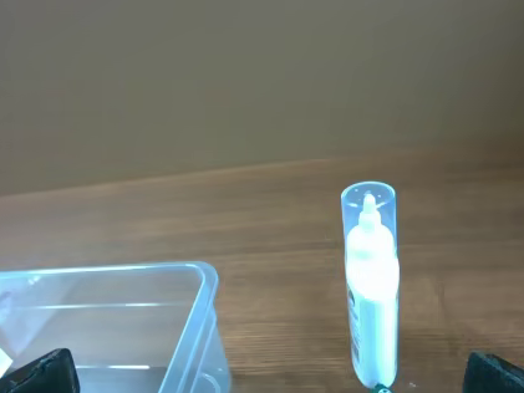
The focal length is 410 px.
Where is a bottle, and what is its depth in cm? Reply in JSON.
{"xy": [369, 197], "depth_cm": 21.2}
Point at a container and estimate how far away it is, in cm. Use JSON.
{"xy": [128, 315], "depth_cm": 29.8}
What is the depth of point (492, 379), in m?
0.085
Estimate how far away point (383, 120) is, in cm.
56.6
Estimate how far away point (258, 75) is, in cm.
54.6
